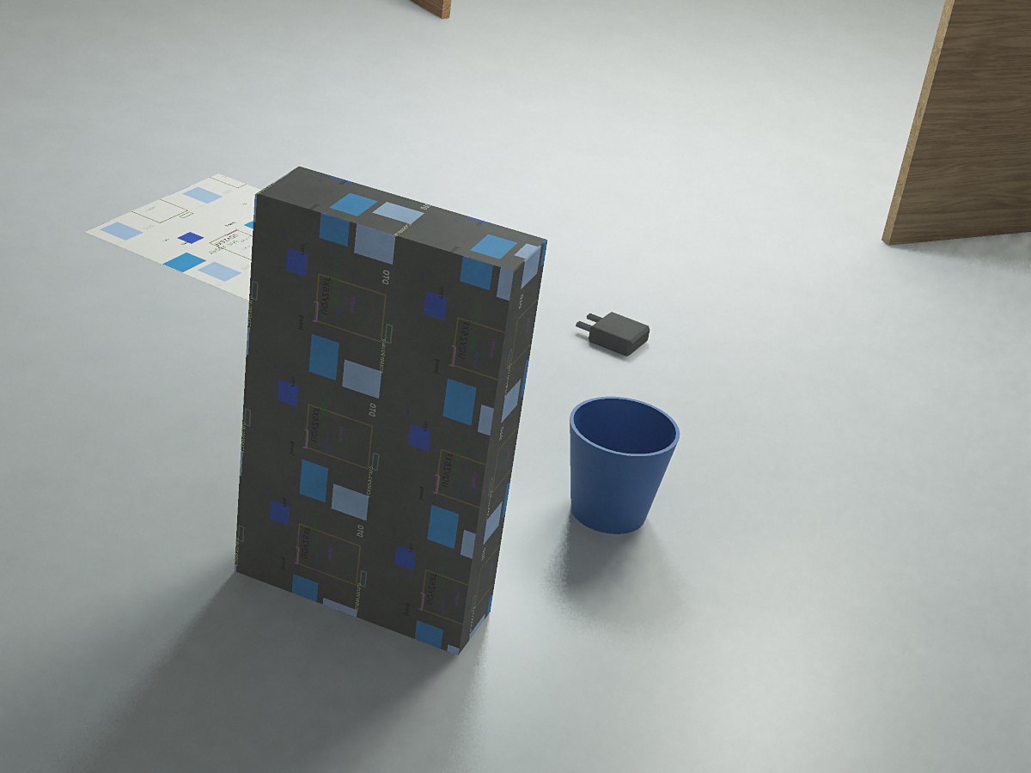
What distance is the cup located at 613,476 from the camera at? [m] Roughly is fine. The cup located at 613,476 sits about 1.3 m away.
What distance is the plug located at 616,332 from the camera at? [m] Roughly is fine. The plug located at 616,332 sits about 1.6 m away.
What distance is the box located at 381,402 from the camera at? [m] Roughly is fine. The box located at 381,402 sits about 1.1 m away.
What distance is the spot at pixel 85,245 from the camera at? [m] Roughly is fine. The spot at pixel 85,245 sits about 1.6 m away.
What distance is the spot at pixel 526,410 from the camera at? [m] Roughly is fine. The spot at pixel 526,410 sits about 1.5 m away.
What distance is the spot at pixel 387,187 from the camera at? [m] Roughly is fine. The spot at pixel 387,187 sits about 1.8 m away.
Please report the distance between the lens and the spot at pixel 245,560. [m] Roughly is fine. 1.2 m, roughly.
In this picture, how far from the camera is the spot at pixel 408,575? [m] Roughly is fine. Close to 1.1 m.
